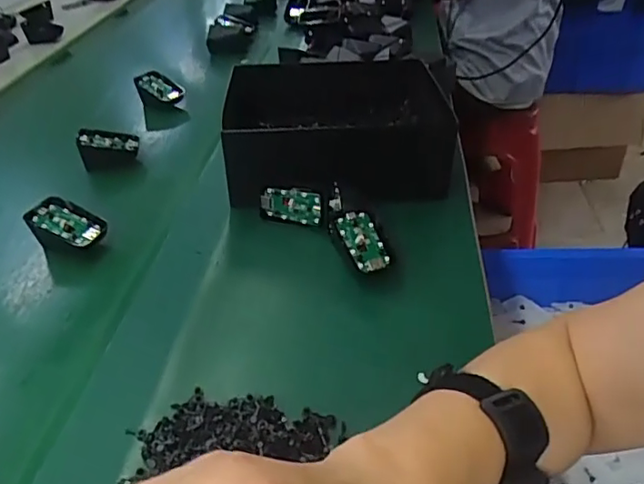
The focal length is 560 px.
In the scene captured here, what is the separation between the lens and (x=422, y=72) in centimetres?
65.1

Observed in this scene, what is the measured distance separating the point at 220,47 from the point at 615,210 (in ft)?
4.08

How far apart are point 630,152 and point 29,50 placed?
146.7 centimetres

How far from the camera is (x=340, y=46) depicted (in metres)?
0.82

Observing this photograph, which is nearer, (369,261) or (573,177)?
(369,261)

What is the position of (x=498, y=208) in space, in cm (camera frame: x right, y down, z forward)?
(52.1, -9.8, 166.8)

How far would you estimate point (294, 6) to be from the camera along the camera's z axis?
3.336 ft

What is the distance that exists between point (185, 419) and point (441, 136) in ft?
1.16

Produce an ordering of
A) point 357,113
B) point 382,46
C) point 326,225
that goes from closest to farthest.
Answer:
point 326,225
point 357,113
point 382,46

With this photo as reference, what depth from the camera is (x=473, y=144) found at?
1272 millimetres

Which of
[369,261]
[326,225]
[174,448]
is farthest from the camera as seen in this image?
[326,225]

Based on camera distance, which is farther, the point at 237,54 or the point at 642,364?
the point at 237,54

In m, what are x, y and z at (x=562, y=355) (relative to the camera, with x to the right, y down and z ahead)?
(0.135, 0.064, 0.316)

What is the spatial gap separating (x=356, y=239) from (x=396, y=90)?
0.26m

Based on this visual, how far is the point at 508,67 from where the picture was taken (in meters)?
1.07

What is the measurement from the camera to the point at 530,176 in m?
1.46

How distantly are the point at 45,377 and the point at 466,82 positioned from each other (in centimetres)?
91.7

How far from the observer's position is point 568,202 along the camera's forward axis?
5.590ft

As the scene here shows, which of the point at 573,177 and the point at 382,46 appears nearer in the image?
the point at 382,46

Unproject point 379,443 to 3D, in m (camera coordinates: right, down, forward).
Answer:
(0.026, 0.091, 0.256)

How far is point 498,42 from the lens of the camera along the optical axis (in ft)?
3.60

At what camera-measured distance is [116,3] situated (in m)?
1.14

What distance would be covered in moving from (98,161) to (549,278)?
0.61m
